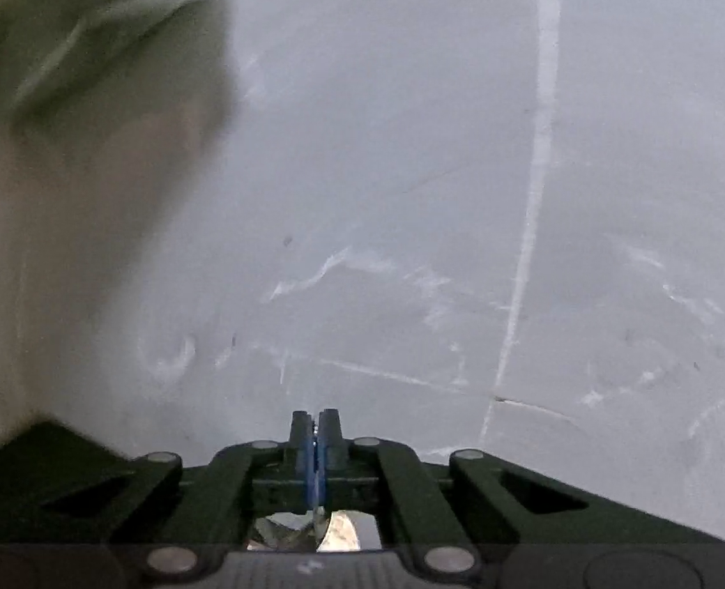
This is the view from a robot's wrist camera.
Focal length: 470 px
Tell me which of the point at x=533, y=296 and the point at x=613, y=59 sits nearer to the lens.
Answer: the point at x=613, y=59
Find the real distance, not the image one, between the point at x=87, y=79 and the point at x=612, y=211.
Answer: ~0.298 meters
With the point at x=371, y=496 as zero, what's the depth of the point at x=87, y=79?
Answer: ~0.149 meters
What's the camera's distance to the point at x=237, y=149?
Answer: ~0.226 meters
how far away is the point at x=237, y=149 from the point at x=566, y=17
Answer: ~0.169 meters
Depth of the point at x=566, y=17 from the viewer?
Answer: ~0.161 meters
